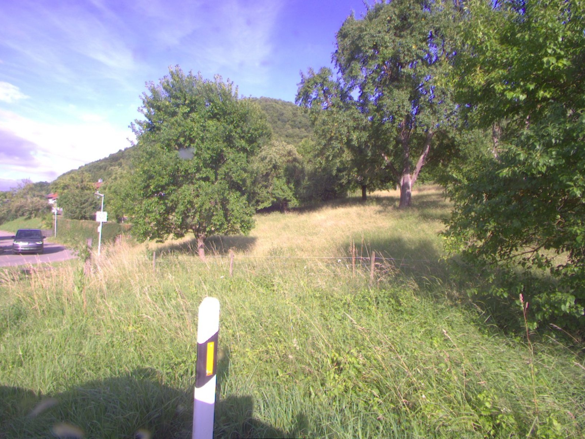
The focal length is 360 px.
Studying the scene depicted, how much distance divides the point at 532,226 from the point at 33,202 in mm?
74621

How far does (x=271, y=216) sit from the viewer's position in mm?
35652

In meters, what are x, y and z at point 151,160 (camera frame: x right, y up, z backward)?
(-5.22, 2.11, -13.02)

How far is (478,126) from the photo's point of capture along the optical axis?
560cm

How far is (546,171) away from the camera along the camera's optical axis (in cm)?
347

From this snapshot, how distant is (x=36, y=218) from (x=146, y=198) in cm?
5951

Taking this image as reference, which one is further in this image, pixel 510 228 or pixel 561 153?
pixel 510 228

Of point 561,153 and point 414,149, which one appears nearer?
point 561,153

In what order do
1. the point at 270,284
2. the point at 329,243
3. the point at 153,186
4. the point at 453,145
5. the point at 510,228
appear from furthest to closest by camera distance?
1. the point at 453,145
2. the point at 329,243
3. the point at 153,186
4. the point at 270,284
5. the point at 510,228

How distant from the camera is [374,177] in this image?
102 feet

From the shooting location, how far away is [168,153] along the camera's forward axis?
14147mm

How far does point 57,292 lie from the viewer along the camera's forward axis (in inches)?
253

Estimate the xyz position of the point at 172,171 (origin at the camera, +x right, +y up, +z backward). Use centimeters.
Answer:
(-428, 165, -1259)

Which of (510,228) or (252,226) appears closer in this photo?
(510,228)

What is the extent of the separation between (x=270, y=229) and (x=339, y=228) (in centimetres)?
999

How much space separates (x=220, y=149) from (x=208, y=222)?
9.71 ft

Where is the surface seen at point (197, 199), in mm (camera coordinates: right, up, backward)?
(-3382, 687, -12639)

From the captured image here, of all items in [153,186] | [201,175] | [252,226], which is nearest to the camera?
[153,186]

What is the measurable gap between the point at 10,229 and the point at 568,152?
7546 cm

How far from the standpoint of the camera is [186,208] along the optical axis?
1275cm

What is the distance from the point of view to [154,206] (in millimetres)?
13043

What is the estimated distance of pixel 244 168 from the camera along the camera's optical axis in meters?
15.8

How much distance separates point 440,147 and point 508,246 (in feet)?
92.2
